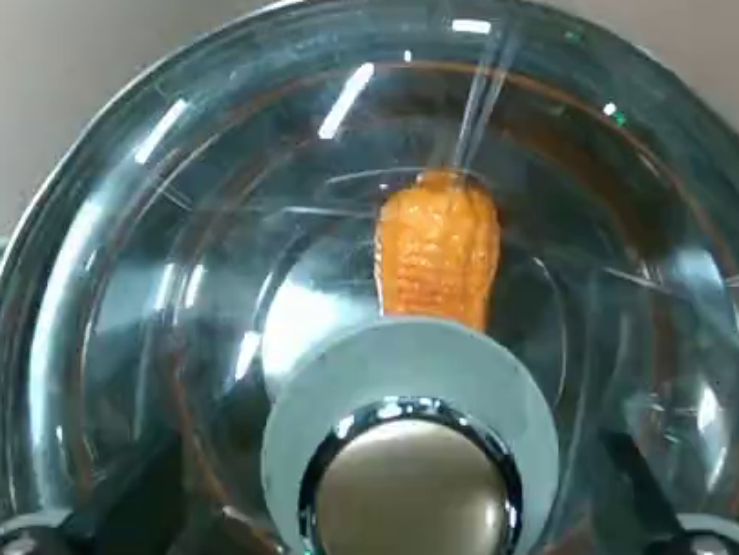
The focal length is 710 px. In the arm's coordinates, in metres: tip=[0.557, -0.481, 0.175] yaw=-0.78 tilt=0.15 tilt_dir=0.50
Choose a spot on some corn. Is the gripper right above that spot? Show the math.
Corn: at (435, 247)
Spot straight below the gripper: (392, 446)
Gap right in the picture ≈ 0.012 m
Gap up in the picture ≈ 0.042 m
Picture right, in the arm's axes = (cos(yaw), sin(yaw)) = (cos(-0.78), sin(-0.78)) = (0.711, -0.703)
Picture up, in the arm's axes = (-sin(yaw), cos(yaw)) = (0.703, 0.711)
Move = gap right × picture right + gap up × picture up = 0.012 × (0.711, -0.703) + 0.042 × (0.703, 0.711) = (0.038, 0.021) m
New position = tip + move = (0.557, -0.481) + (0.038, 0.021) = (0.595, -0.460) m
Length of the move = √(0.038² + 0.021²) = 0.043 m
Lined up (within 0.02 m)? 0.043 ≥ 0.02, so no
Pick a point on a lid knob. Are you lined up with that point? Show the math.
Lid knob: at (411, 484)
Spot straight below the gripper: (392, 446)
Gap right in the picture ≈ 0.004 m
Gap up in the picture ≈ 0.005 m (as if seen from straight overhead; perspective puts the point's pixel below the landing spot)
Picture right, in the arm's axes = (cos(yaw), sin(yaw)) = (cos(-0.78), sin(-0.78)) = (0.711, -0.703)
Picture up, in the arm's axes = (-sin(yaw), cos(yaw)) = (0.703, 0.711)
Move = gap right × picture right + gap up × picture up = 0.004 × (0.711, -0.703) + 0.005 × (0.703, 0.711) = (0.006, 0.001) m
New position = tip + move = (0.557, -0.481) + (0.006, 0.001) = (0.563, -0.480) m
Length of the move = √(0.006² + 0.001²) = 0.006 m
Lined up (within 0.02 m)? 0.006 < 0.02, so yes
